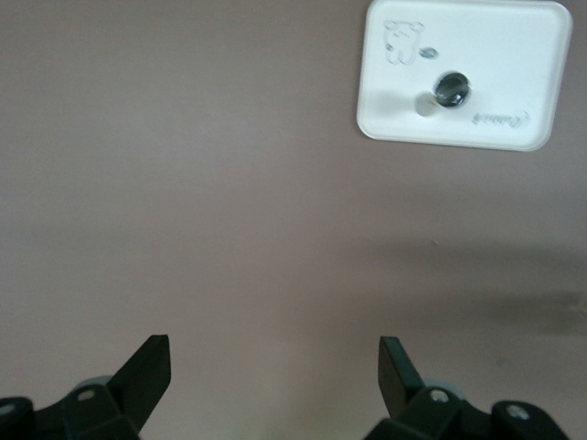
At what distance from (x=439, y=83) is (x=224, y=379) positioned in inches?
24.92

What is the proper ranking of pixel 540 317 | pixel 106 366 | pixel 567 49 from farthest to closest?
pixel 106 366
pixel 540 317
pixel 567 49

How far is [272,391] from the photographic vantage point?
2.266ft

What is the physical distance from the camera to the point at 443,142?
1.936 ft

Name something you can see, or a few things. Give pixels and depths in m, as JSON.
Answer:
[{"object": "bottle", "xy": [451, 90], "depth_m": 0.466}]

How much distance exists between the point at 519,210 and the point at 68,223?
2.643 ft

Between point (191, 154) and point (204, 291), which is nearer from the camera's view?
point (191, 154)

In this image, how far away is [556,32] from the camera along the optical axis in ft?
1.810

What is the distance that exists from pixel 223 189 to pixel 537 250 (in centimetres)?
55.9

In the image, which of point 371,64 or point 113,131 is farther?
point 113,131

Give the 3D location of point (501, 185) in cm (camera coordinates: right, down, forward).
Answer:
(34.7, -6.5, 59.9)

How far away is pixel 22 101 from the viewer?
616 millimetres

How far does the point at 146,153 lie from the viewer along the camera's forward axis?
621 millimetres

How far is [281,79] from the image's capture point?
23.14 inches

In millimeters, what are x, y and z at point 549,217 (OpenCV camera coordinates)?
(435, -11, 604)

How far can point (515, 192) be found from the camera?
0.599 meters

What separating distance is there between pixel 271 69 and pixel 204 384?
599mm

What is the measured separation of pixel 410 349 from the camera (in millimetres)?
660
